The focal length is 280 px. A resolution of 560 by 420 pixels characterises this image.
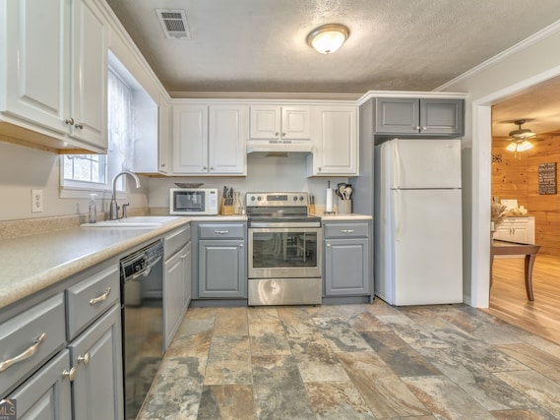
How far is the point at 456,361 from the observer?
192 cm

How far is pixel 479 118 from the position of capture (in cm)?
289

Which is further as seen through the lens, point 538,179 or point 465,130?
point 538,179

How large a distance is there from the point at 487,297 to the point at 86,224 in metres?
3.61

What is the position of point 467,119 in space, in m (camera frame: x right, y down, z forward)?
(1.93, -0.93, 3.00)

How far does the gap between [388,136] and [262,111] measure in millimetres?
1373

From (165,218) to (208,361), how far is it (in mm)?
1254

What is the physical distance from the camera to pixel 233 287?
2.80 metres

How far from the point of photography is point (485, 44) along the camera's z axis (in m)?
2.48

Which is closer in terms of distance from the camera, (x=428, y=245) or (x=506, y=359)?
(x=506, y=359)

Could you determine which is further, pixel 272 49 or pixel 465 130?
pixel 465 130

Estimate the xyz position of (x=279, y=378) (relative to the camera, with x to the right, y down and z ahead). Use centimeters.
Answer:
(-1, 101, 170)

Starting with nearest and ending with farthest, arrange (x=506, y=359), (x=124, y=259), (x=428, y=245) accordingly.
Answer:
(x=124, y=259) < (x=506, y=359) < (x=428, y=245)

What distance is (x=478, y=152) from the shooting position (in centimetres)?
287

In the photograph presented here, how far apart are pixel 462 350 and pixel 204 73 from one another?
10.7ft

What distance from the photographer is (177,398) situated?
1.51 m

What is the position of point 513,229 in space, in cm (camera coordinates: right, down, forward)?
(446, 38, 563)

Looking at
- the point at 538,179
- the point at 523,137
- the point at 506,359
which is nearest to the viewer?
the point at 506,359

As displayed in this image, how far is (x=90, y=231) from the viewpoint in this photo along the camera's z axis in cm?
158

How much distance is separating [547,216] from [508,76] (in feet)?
15.7

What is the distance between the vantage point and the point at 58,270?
2.43ft

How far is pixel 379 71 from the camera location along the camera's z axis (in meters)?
2.92

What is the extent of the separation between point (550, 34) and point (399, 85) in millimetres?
1264
